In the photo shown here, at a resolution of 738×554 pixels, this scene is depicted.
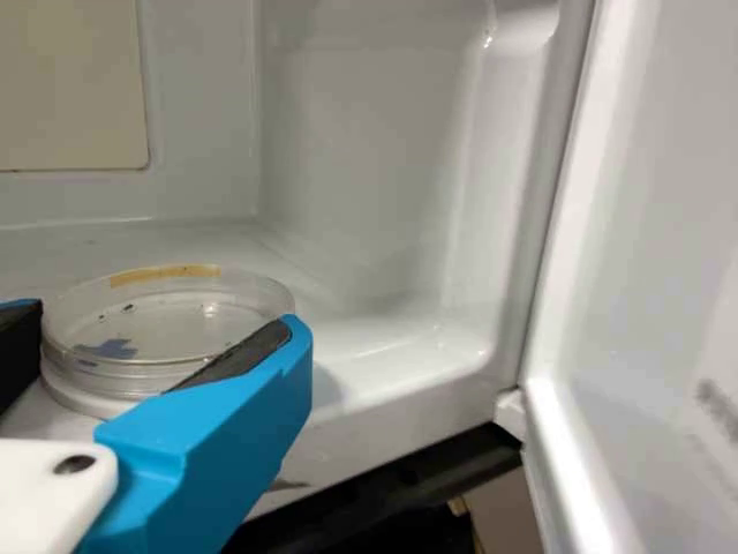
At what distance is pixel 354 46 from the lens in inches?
11.01

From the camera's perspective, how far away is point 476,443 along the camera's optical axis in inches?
9.33

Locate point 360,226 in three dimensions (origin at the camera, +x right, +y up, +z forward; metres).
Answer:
(-0.005, 0.028, 0.295)

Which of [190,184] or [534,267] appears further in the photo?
[190,184]

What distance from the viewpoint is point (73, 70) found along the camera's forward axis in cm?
32.7

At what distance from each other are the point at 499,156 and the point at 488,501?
0.503 ft

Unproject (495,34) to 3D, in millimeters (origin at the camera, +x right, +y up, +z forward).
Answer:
(48, 92, 199)

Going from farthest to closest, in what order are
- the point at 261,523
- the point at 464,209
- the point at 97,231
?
the point at 97,231 → the point at 464,209 → the point at 261,523

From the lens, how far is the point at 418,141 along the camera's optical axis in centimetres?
24.4

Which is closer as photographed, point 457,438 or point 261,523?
point 261,523

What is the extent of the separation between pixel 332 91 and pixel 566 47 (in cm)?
15.6

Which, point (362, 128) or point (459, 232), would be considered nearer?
point (459, 232)

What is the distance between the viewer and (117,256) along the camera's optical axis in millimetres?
314

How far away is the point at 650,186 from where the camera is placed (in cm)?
13.6

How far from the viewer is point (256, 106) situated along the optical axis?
1.264 ft

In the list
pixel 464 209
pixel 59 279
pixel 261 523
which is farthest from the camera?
pixel 59 279

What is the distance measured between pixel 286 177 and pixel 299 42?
0.087 meters

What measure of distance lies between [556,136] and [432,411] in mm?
117

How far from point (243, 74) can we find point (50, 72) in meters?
0.121

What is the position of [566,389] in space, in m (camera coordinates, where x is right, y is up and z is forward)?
(0.068, -0.039, 0.181)

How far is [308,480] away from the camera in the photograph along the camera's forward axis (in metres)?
0.187

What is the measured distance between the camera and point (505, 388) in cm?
23.8

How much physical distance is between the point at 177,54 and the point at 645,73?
1.014ft
